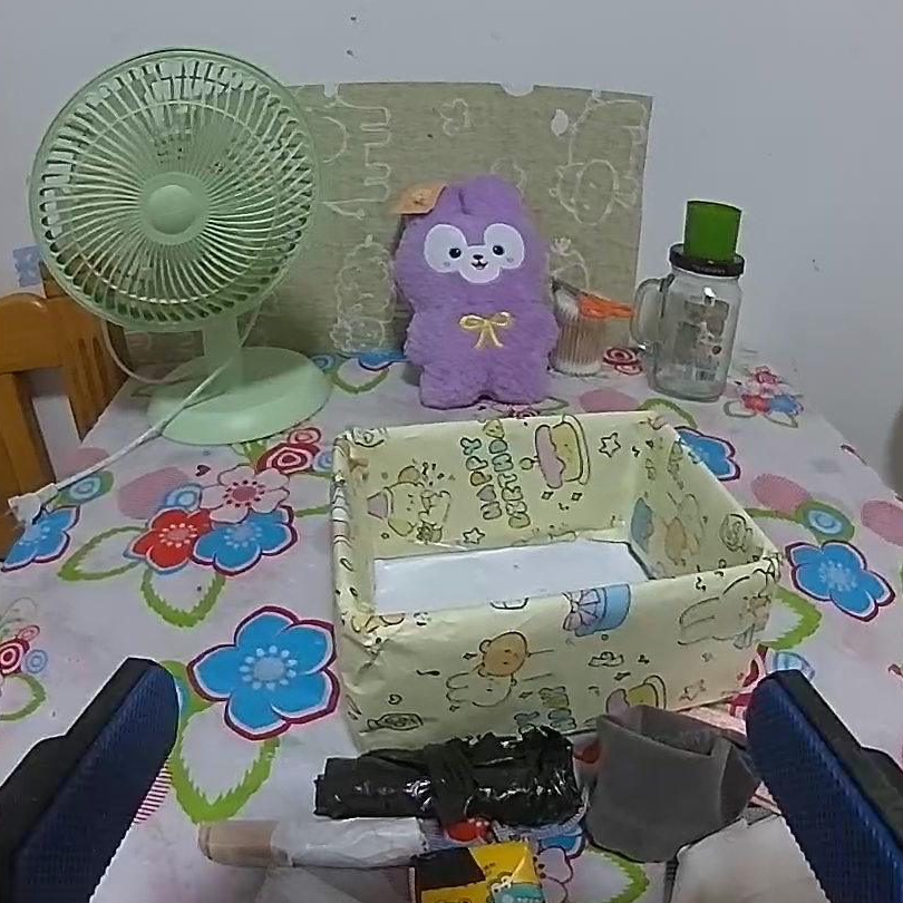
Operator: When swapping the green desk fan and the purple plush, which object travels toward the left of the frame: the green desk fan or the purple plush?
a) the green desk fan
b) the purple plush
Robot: b)
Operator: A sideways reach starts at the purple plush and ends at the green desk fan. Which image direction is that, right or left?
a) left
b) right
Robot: a)
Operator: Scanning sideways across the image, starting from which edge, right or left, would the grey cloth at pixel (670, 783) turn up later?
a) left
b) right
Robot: a)
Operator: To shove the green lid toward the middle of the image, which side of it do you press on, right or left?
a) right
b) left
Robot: a)
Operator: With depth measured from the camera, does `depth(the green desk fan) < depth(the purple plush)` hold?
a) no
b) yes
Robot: b)
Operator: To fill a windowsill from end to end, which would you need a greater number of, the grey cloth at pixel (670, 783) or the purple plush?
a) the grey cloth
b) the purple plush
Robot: a)
